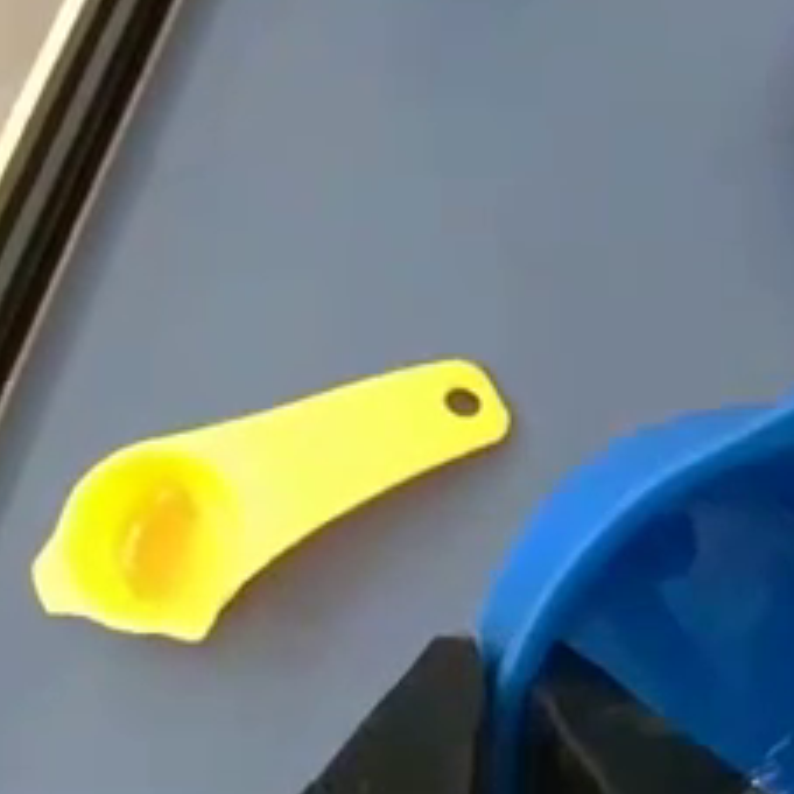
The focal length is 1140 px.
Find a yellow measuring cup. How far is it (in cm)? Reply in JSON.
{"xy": [229, 508], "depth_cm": 30.8}
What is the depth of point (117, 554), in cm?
31.0
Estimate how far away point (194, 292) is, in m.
0.352
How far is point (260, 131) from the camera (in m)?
0.370
